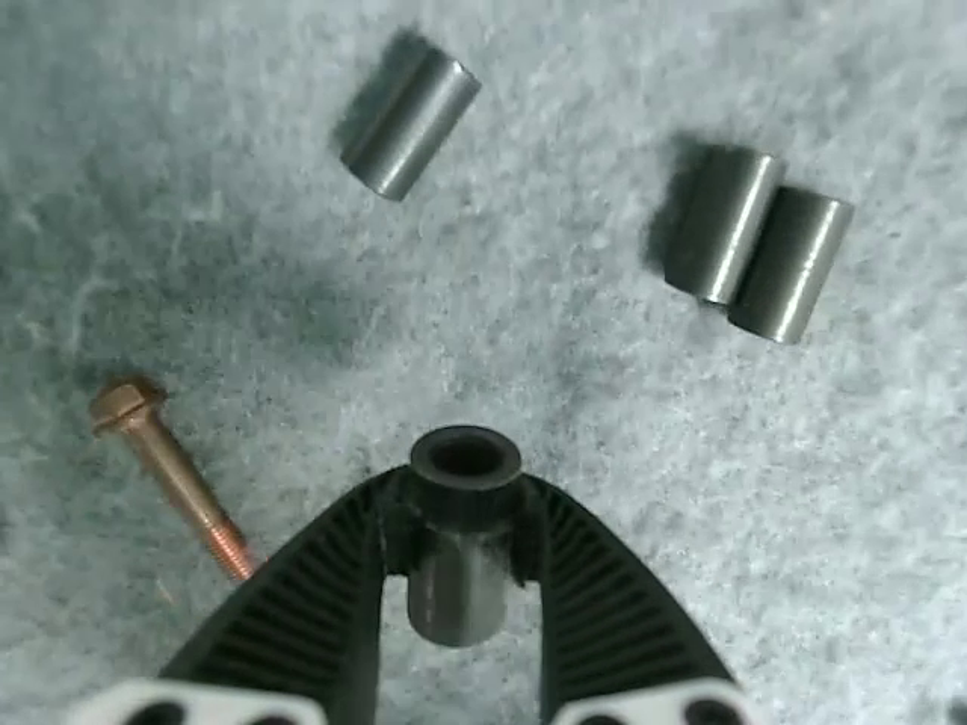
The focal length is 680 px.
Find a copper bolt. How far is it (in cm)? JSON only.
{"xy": [168, 472], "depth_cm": 19.2}
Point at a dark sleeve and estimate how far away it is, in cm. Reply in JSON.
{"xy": [461, 549], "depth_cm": 10.8}
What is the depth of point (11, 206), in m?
0.182
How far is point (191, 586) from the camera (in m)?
0.211
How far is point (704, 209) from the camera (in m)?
0.157
